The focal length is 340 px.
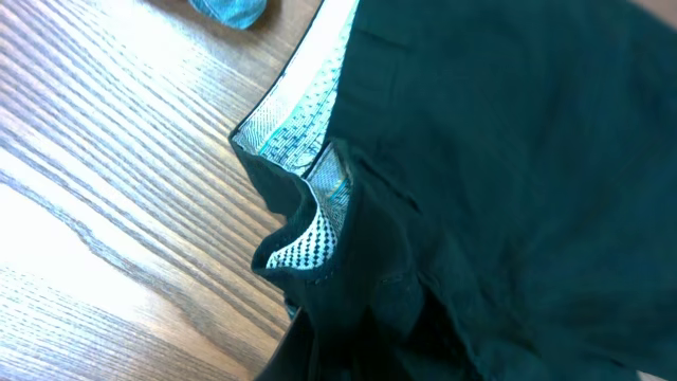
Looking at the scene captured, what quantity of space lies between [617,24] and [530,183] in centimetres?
15.4

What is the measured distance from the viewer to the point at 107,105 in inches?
8.43

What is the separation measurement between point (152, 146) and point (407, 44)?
19.0 cm

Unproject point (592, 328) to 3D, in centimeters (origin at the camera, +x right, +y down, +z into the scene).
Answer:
(20.7, 11.2, 27.8)

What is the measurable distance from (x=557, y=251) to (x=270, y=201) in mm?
233

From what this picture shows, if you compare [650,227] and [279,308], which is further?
[650,227]

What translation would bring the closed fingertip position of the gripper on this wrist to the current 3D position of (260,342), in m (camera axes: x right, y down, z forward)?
(-0.054, 0.072, 0.145)

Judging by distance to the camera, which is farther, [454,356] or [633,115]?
[633,115]

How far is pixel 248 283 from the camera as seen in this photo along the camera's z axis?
9.34 inches

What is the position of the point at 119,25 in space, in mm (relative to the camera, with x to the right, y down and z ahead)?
(-139, -104, 214)

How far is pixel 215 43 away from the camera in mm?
227

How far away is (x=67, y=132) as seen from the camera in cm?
21.0

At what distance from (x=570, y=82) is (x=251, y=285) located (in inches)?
11.59

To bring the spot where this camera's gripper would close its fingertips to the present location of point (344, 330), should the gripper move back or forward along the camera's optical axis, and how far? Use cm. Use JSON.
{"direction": "back", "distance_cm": 2.2}

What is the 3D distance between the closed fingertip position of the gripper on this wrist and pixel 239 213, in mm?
155

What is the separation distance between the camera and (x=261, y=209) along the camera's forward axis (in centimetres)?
23.7

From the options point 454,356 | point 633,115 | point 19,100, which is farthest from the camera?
point 633,115

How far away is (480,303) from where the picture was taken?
0.27 metres

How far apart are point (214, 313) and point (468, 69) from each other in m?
0.26

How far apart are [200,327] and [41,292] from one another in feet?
0.32

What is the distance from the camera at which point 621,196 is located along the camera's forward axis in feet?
0.94

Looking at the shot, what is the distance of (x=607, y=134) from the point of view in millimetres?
284

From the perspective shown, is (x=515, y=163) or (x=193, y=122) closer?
(x=193, y=122)

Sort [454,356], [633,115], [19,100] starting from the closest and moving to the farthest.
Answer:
1. [19,100]
2. [454,356]
3. [633,115]

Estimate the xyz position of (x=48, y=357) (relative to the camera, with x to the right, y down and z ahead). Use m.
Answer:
(-0.182, 0.103, 0.212)

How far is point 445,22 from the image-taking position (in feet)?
0.83

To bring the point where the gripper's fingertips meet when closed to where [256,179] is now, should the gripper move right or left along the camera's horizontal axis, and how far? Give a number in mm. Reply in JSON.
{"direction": "left", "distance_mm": 55}
